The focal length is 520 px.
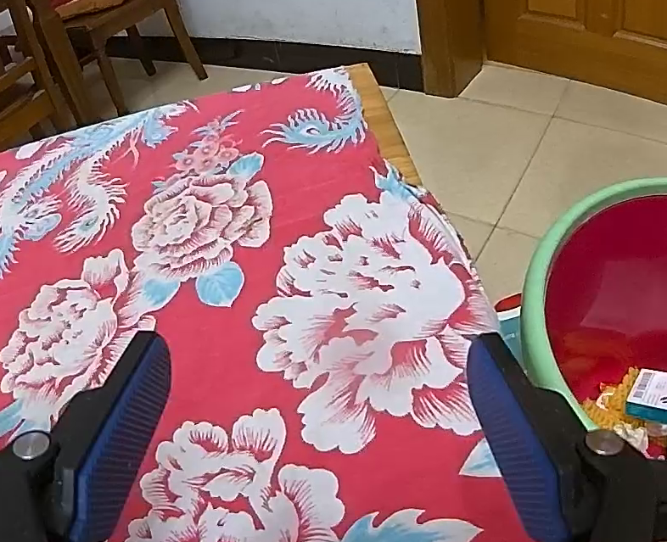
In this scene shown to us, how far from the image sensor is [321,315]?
29.1 centimetres

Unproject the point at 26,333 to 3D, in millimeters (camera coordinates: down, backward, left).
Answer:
(50, -317, 211)

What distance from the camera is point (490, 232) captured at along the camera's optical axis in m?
1.085

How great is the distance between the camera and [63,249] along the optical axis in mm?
377

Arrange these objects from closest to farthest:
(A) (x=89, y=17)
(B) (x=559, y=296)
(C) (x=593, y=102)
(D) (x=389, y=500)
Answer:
1. (D) (x=389, y=500)
2. (B) (x=559, y=296)
3. (C) (x=593, y=102)
4. (A) (x=89, y=17)

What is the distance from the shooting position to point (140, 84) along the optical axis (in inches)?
79.05

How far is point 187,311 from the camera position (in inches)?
12.21

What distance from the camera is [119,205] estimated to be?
40.6cm

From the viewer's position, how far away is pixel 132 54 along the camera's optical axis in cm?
215.8

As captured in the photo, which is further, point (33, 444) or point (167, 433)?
point (167, 433)

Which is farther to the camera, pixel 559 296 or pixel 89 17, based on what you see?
pixel 89 17

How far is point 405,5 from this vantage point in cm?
135.9

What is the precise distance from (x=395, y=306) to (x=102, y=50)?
162.5 cm

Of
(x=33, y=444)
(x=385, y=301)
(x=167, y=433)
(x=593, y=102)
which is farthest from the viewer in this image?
(x=593, y=102)

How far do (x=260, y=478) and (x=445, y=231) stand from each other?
0.185 meters

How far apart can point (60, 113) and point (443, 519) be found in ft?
4.353

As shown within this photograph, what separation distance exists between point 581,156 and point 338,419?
1.191m

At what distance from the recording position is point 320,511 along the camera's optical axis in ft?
0.703

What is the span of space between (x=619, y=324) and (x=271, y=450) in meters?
0.343

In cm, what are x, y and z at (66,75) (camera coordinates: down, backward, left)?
(-54.6, -129.4, 77.8)

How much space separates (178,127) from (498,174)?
3.008ft

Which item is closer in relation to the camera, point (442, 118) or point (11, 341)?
point (11, 341)

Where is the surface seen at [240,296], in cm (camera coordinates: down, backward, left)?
(1.6, -31.2, 5.6)
